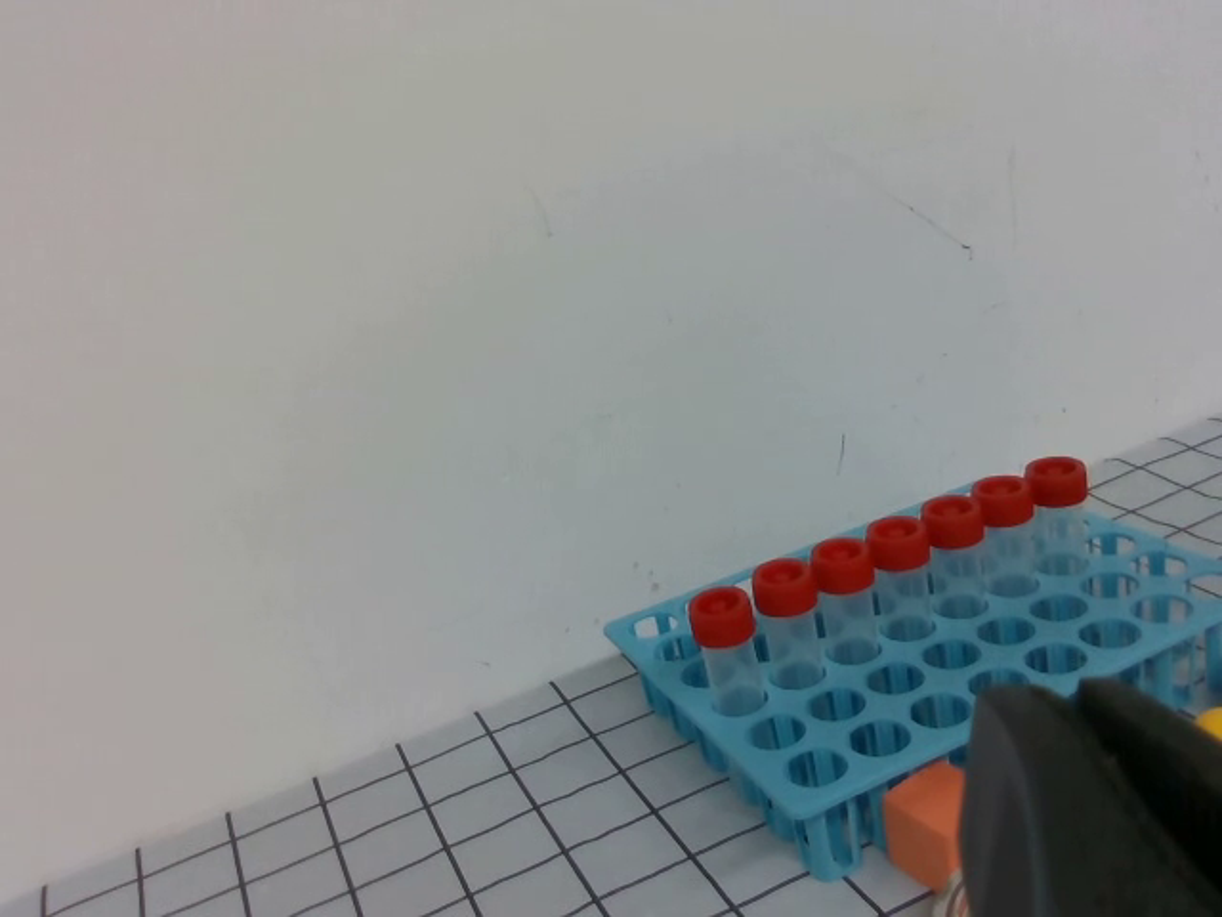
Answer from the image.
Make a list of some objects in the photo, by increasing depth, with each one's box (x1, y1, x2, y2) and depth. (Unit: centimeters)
orange block: [884, 760, 964, 890]; 47.9 cm
blue tube rack: [605, 514, 1222, 881]; 50.8 cm

